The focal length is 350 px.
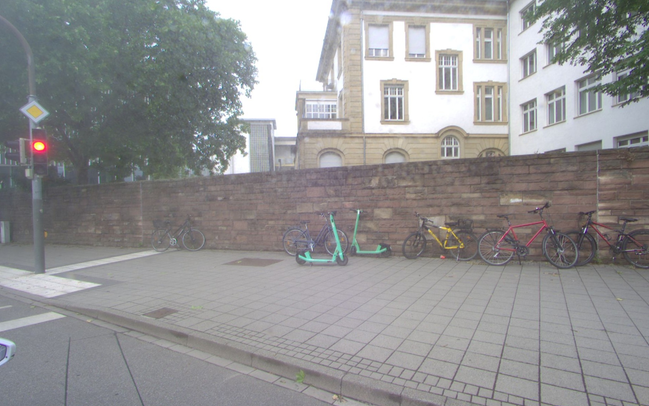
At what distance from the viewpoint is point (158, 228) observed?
1146 cm

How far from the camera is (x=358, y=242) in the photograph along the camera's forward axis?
29.4 feet

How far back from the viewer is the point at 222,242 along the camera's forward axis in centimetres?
1071

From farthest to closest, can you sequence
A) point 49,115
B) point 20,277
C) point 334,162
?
point 334,162
point 49,115
point 20,277

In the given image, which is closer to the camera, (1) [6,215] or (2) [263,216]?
(2) [263,216]

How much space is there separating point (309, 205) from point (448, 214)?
11.9 feet

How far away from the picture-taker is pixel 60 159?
1964 centimetres

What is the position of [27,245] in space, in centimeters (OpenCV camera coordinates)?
(-1204, 165, 1388)

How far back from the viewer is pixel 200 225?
36.3 ft

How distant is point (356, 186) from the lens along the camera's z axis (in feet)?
29.6

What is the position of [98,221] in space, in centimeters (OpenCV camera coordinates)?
(-869, 69, 1317)

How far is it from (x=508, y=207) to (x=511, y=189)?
38 centimetres

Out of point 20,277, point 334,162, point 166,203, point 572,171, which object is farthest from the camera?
point 334,162

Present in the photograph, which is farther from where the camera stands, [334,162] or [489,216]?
[334,162]

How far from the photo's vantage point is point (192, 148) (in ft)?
63.6

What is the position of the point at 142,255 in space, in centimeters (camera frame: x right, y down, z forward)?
(-548, 151, 1034)

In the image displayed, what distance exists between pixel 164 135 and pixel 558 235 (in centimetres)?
2340

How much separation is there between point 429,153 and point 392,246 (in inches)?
697

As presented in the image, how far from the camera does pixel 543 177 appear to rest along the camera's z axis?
24.4 feet

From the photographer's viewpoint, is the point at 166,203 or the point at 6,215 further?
the point at 6,215

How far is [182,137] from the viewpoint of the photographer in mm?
18546

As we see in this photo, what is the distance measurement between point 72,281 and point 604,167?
36.8 feet

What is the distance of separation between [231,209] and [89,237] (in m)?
7.04
